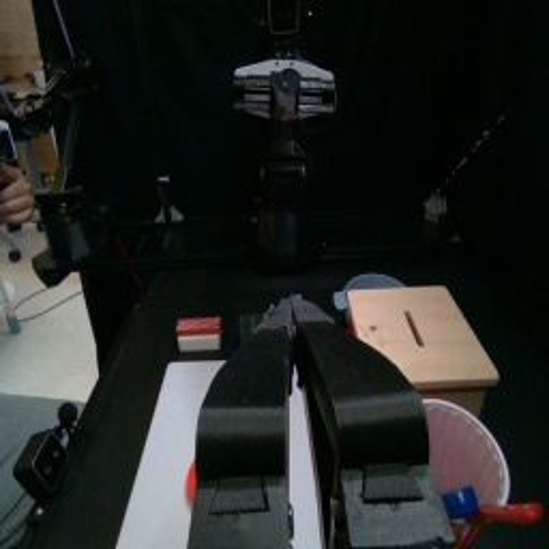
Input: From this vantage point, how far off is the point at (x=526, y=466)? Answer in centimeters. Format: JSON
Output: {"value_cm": 42.3}
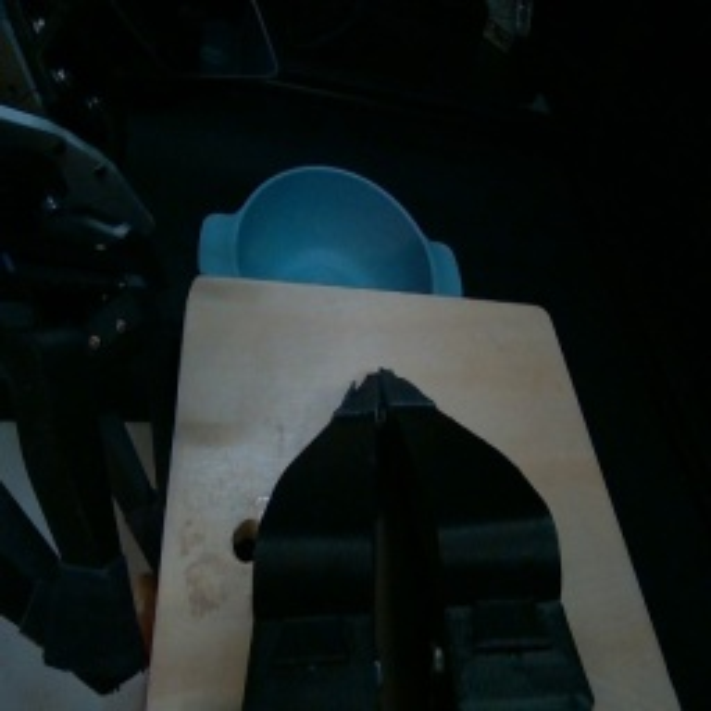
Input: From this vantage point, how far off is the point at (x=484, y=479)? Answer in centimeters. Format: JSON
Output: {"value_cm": 8.3}
